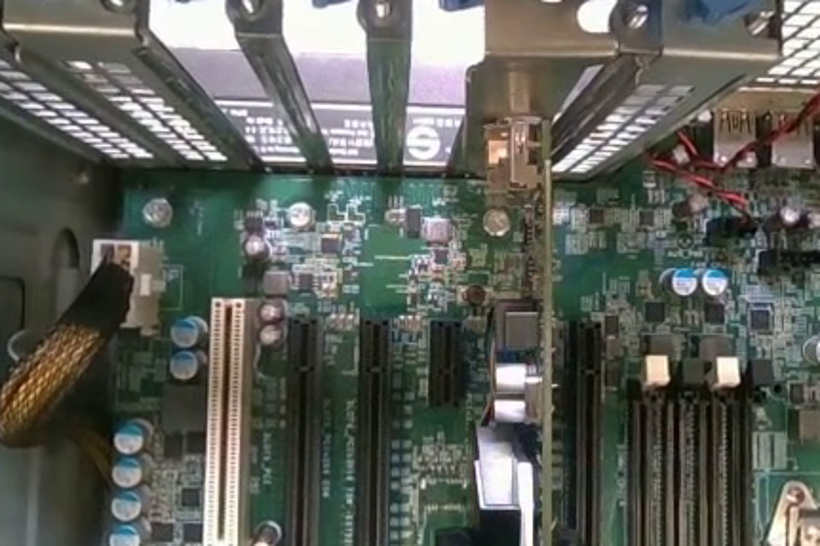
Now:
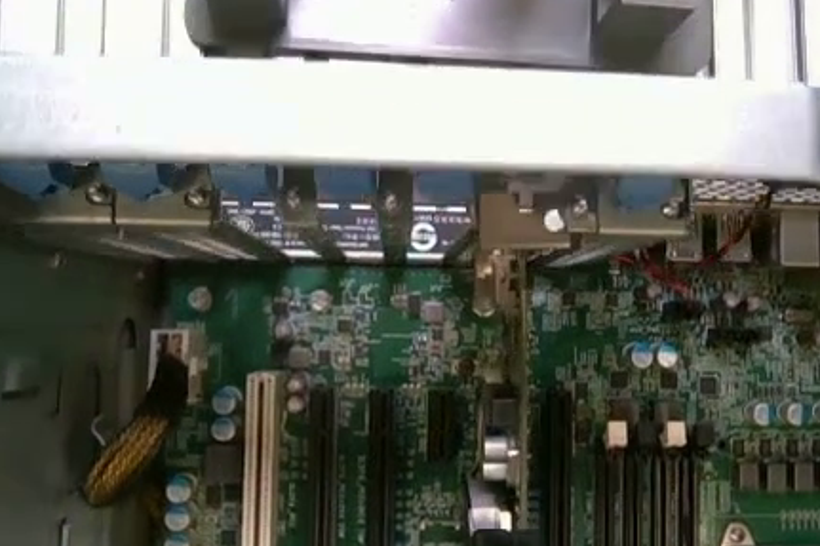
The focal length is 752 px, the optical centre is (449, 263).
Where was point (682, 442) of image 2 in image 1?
[734, 381]
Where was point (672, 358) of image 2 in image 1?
[719, 285]
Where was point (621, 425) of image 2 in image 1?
[661, 360]
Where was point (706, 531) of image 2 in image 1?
[760, 491]
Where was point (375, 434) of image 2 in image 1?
[366, 373]
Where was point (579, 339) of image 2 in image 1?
[609, 264]
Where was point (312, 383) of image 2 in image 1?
[292, 312]
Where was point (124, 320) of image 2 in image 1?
[62, 229]
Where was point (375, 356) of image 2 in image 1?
[367, 282]
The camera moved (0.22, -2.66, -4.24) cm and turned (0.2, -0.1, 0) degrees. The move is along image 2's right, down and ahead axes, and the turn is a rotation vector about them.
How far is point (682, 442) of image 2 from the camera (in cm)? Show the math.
Same point in image 1: (734, 381)
Lens distortion: small
Corrected for the turn = (734, 381) rotated by (-0.2, 0.1, 0) degrees = (736, 384)
Disparity in y = 384 - 442 = -58 px
Pixels from centre = 384 - 263 = 121 px
Depth = (focal length × move down - pixels from centre × move ahead) / disparity = (752 × (-2.66) - 121 × (-4.24)) / (-58) = (-2000.32 - (-513.04)) / (-58) = -1487.28 / (-58) = 25.6 cm
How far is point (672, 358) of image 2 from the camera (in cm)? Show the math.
Same point in image 1: (719, 285)
Lens distortion: small
Corrected for the turn = (719, 285) rotated by (-0.2, 0.1, 0) degrees = (721, 288)
Disparity in y = 288 - 358 = -70 px
Pixels from centre = 288 - 263 = 25 px
Depth = (focal length × move down - pixels from centre × move ahead) / disparity = (752 × (-2.66) - 25 × (-4.24)) / (-70) = (-2000.32 - (-106)) / (-70) = -1894.32 / (-70) = 27.1 cm
